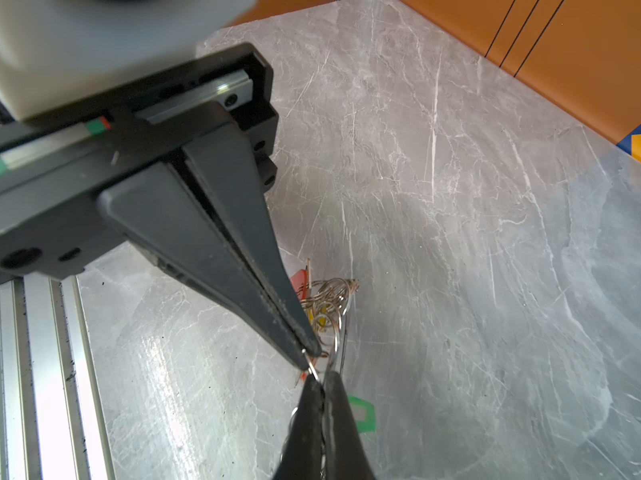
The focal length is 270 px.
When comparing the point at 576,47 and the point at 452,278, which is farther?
the point at 576,47

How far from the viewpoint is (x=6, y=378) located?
23.1 centimetres

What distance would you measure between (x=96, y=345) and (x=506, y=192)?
480mm

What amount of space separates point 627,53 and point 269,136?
0.582m

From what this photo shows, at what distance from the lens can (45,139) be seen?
0.071 m

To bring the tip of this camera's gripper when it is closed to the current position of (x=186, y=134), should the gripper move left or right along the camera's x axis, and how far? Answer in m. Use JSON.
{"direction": "left", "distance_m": 0.040}

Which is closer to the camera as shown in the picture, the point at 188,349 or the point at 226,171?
the point at 226,171

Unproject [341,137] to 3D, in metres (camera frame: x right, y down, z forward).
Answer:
(0.030, -0.138, 0.383)

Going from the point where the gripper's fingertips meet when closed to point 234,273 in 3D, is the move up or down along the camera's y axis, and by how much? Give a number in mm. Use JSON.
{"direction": "up", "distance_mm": 38}

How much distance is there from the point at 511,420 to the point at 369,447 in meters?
0.124

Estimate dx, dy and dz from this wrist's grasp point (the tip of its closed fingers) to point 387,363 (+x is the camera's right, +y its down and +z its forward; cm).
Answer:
(6.1, 5.7, 15.2)

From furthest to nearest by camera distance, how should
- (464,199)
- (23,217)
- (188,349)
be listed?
(464,199) > (188,349) > (23,217)

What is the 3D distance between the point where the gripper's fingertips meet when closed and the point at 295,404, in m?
0.158

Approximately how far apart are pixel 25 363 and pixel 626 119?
805 mm

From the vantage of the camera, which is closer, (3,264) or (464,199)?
(3,264)

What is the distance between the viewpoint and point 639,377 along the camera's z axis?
253 millimetres

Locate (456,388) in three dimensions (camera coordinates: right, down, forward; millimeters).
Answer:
(120, 123, 241)

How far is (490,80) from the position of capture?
0.472m

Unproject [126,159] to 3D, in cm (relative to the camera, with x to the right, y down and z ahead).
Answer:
(-5.3, -2.1, 7.4)

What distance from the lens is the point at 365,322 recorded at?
0.264 meters

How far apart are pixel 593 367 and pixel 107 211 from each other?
15.04 inches

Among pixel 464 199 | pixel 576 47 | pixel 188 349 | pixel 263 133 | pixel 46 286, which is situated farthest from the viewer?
pixel 576 47

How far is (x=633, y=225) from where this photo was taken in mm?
335

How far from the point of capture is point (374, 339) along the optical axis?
257 mm

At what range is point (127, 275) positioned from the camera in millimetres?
275

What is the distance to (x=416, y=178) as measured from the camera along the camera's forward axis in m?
0.354

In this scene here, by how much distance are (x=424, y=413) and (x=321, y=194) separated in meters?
0.233
